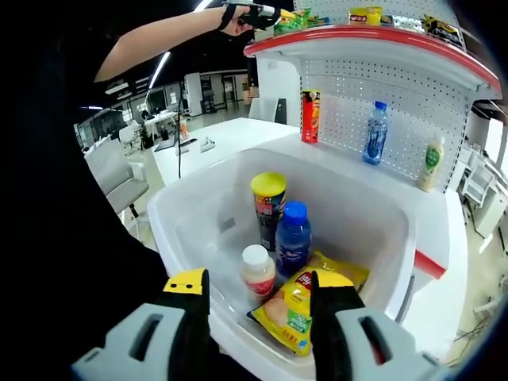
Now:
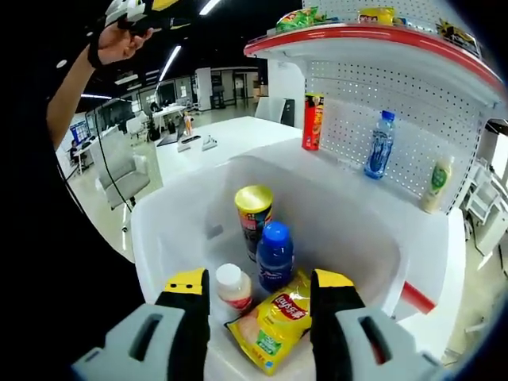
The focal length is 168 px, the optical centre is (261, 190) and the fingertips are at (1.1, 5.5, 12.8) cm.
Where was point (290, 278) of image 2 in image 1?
[309, 258]
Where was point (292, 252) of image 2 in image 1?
[310, 231]
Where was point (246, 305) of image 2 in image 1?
[270, 289]
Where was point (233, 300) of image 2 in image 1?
[259, 282]
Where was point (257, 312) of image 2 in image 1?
[282, 293]
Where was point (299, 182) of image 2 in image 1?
[309, 167]
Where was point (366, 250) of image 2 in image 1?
[375, 223]
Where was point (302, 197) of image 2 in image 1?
[312, 180]
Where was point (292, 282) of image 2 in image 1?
[312, 261]
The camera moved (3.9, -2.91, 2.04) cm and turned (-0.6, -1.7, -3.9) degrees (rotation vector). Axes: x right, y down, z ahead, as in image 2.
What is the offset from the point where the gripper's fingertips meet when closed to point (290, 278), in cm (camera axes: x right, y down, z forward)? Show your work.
Same point in image 1: (309, 258)
Lens distortion: large, but it mostly cancels out here
With the camera's turn undone = (309, 258) rotated by (0.6, 1.7, 3.9) degrees = (309, 260)
Disparity in x = 309 - 290 = 19 px
Pixels from centre = 309 - 261 = 48 px
Depth = (focal length * move right - pixels from centre * move ahead) / disparity = (168 * 3.9 - 48 * 2.04) / 19 = (655.2 - 97.92) / 19 = 557.28 / 19 = 29.3 cm
Right of the camera ~ 5.8 cm
Down from the camera ~ 17.2 cm
Offset = (right, down, depth) - fingertips = (5.8, 17.2, 29.3) - (1.1, 5.5, 12.8) = (4.7, 11.7, 16.5) cm
Between the fingers? no
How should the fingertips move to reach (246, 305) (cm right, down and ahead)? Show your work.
Same point in image 1: (270, 289)
Lens distortion: too large to triangulate
Depth by eye ~ 25.6 cm
Right of the camera ~ -2.7 cm
Down from the camera ~ 21.4 cm
Offset = (right, down, depth) - fingertips = (-2.7, 21.4, 25.6) - (1.1, 5.5, 12.8) = (-3.8, 15.9, 12.8) cm
Between the fingers? no
